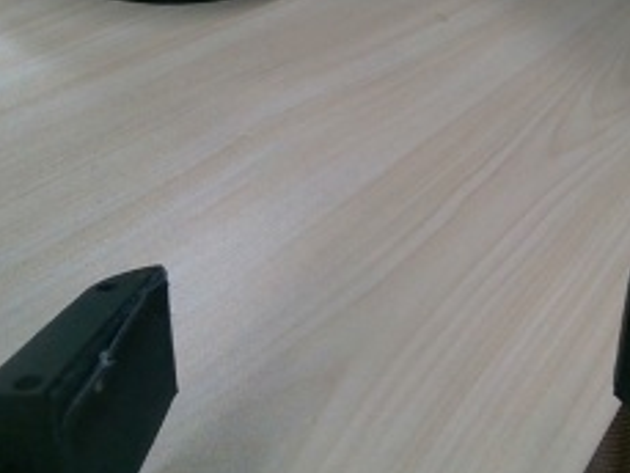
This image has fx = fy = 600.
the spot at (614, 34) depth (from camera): 12.4 inches.
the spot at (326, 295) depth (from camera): 6.9 inches.
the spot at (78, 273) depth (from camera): 6.2 inches.
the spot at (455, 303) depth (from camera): 7.3 inches.
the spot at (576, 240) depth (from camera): 8.6 inches.
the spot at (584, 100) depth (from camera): 10.6 inches.
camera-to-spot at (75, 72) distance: 7.6 inches.
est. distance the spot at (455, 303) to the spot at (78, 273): 4.3 inches.
